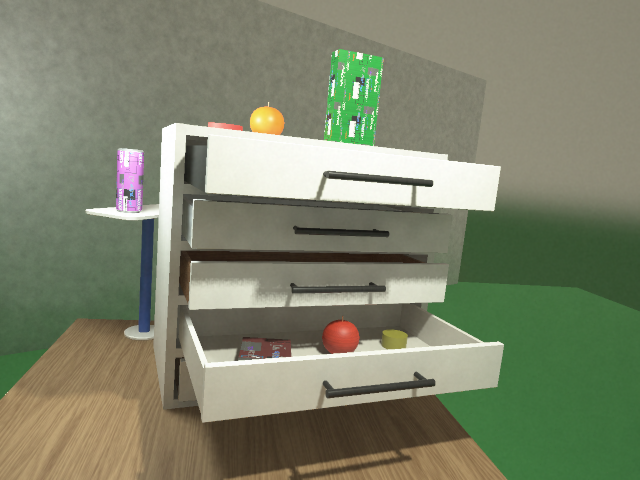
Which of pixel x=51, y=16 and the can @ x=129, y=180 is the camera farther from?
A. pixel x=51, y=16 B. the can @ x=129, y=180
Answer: A
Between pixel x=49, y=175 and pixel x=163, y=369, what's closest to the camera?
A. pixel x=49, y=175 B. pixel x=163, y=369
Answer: B
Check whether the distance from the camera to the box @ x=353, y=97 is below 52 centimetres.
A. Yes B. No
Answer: B
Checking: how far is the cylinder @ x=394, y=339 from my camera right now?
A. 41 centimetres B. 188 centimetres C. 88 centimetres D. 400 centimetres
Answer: C
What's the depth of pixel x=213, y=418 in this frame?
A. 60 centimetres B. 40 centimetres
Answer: A
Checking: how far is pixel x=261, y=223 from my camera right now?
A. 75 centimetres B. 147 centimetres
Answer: A
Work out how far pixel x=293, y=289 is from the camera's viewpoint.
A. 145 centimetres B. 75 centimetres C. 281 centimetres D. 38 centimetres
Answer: B
